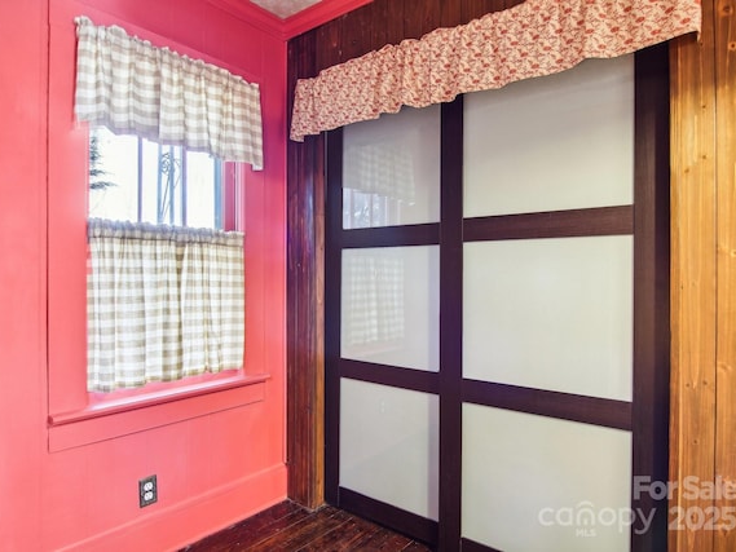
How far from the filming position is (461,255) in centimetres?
204

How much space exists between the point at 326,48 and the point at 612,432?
90.7 inches

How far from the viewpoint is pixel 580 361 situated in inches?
69.4

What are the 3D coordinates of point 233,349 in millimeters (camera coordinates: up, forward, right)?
(-392, 2293, -716)

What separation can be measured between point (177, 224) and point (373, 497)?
175cm

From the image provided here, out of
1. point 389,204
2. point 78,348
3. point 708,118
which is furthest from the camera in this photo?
point 389,204

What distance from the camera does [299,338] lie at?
256 centimetres

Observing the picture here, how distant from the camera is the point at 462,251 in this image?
2.04 m

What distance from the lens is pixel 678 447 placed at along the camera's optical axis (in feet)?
4.95

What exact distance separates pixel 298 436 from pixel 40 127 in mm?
1979

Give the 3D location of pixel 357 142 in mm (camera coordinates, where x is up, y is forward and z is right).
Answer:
(740, 2419, -59)

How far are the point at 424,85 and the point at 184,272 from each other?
4.64 ft

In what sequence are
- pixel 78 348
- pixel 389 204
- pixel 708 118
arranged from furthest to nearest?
pixel 389 204, pixel 78 348, pixel 708 118

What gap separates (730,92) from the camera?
1438 millimetres

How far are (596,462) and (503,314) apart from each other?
2.17ft

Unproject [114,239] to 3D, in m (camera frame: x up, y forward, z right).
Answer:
(0.15, 1.82, -1.08)

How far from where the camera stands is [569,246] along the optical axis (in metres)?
1.79

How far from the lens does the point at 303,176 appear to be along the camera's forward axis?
8.27ft

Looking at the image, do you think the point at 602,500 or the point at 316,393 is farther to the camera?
the point at 316,393

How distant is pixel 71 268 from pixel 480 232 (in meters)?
1.75

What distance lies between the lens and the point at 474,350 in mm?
2014

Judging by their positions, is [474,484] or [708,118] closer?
[708,118]

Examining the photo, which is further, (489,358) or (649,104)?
(489,358)
